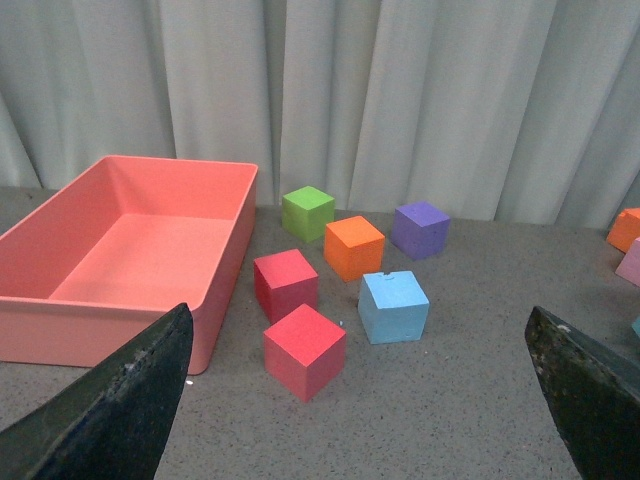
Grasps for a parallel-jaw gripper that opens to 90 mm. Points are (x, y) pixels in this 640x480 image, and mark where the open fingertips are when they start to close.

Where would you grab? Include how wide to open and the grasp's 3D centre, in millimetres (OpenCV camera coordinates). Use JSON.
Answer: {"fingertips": [[354, 298], [429, 319]], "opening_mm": 90, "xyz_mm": [85, 74, 474]}

